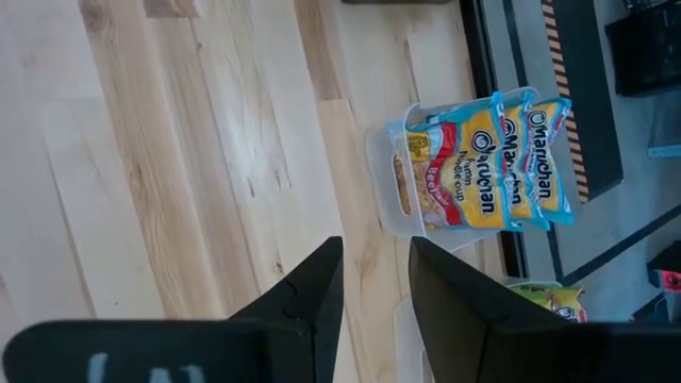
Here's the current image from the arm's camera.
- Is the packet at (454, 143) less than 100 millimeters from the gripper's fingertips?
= No
